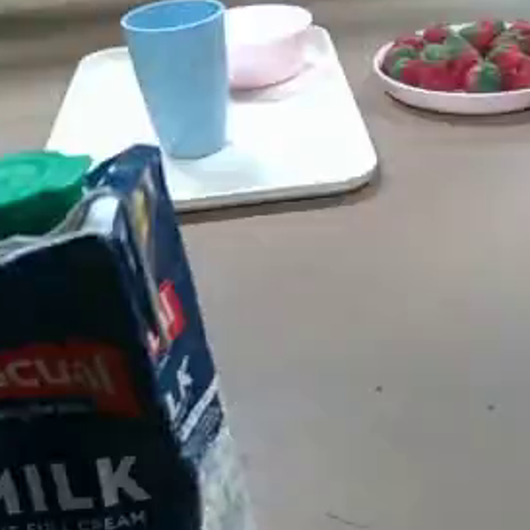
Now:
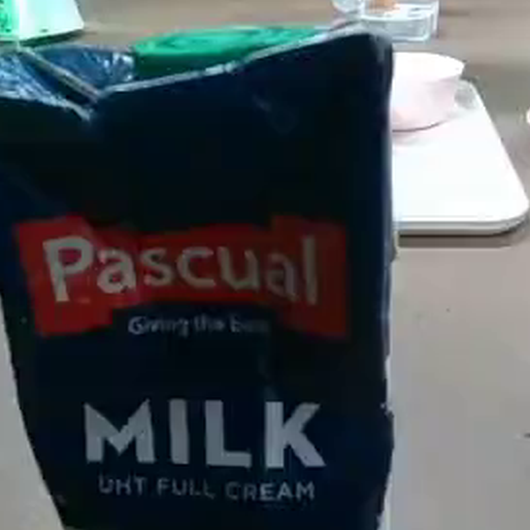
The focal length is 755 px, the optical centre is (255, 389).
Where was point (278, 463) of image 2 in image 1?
[114, 501]
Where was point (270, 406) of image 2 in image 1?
[100, 461]
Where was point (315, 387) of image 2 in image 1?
[125, 449]
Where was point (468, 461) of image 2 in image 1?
[328, 419]
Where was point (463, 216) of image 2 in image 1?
[317, 178]
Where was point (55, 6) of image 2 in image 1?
out of view
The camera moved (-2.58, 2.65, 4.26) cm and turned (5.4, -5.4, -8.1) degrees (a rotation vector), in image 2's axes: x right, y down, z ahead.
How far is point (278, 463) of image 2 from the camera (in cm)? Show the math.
Same point in image 1: (114, 501)
Lens distortion: small
With the camera's turn undone = (114, 501) rotated by (-5.4, 5.4, 8.1) degrees = (165, 556)
Shift in x = 165 - 278 = -113 px
Pixels from centre = 165 - 255 = -90 px
Depth = (focal length * move right - pixels from centre * move ahead) / shift = (755 * (-2.58) - (-90) * 4.26) / (-113) = (-1947.9 - (-383.4)) / (-113) = -1564.5 / (-113) = 13.8 cm
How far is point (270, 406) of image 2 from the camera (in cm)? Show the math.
Same point in image 1: (100, 461)
Lens distortion: small
With the camera's turn undone = (100, 461) rotated by (-5.4, 5.4, 8.1) degrees = (158, 514)
Shift in x = 158 - 270 = -112 px
Pixels from centre = 158 - 255 = -97 px
Depth = (focal length * move right - pixels from centre * move ahead) / shift = (755 * (-2.58) - (-97) * 4.26) / (-112) = (-1947.9 - (-413.22)) / (-112) = -1534.68 / (-112) = 13.7 cm
